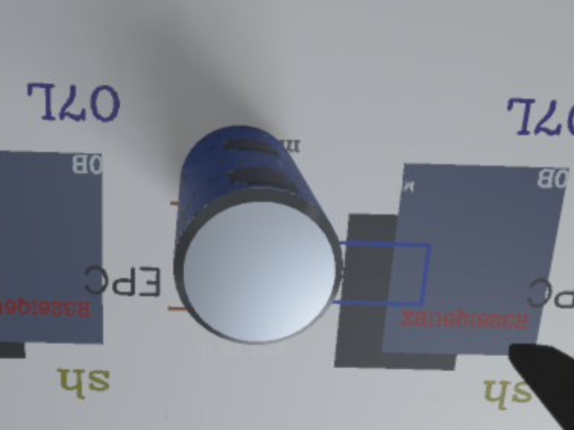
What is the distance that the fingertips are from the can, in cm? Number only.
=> 11.1
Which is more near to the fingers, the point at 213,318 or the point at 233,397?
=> point at 213,318
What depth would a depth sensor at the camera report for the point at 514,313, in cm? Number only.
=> 37.5
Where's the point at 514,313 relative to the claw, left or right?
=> right
